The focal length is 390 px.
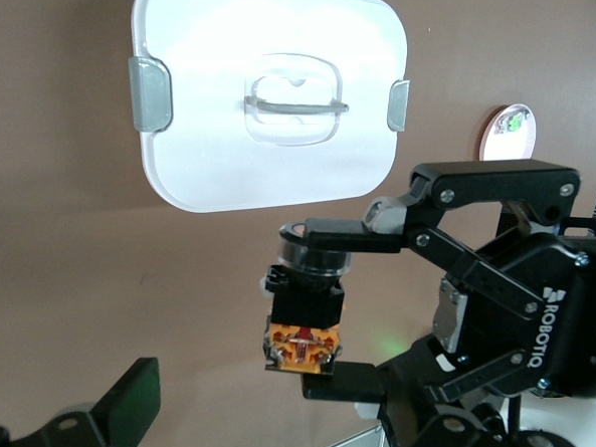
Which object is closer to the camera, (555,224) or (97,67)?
(555,224)

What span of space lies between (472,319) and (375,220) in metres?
0.061

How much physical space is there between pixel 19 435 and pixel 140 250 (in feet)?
1.011

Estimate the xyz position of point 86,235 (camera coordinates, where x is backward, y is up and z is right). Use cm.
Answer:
(-50.3, -1.6, -27.4)

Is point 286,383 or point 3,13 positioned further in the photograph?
point 286,383

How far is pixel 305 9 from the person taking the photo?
1.331 feet

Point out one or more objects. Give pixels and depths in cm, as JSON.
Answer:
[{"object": "switch", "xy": [304, 324], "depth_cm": 16.8}, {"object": "white box", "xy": [275, 173], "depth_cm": 44.2}]

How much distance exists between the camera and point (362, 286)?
2.558 ft

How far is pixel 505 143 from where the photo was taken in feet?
2.809

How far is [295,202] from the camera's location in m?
0.468

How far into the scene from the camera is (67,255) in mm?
499

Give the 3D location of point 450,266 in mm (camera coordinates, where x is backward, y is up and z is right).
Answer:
(-151, -17, 60)

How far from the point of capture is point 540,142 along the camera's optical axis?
94.9 cm

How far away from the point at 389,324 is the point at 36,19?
78.8cm

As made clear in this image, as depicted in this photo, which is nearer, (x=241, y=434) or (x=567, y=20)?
(x=241, y=434)

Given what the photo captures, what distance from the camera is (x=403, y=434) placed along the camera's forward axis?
0.125 metres

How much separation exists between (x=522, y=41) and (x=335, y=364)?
888 millimetres

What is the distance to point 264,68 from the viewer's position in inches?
15.82
